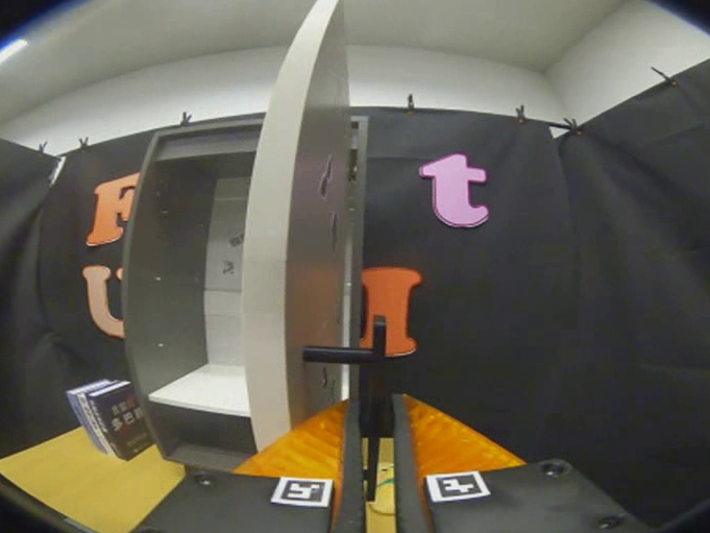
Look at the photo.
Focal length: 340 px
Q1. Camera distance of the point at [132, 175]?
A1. About 100 cm

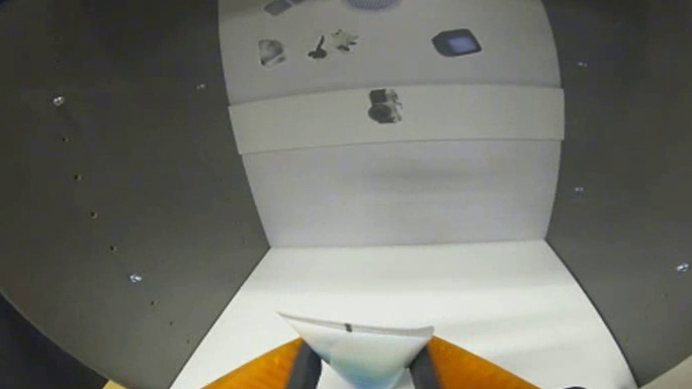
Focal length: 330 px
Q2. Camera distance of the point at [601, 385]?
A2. About 14 cm

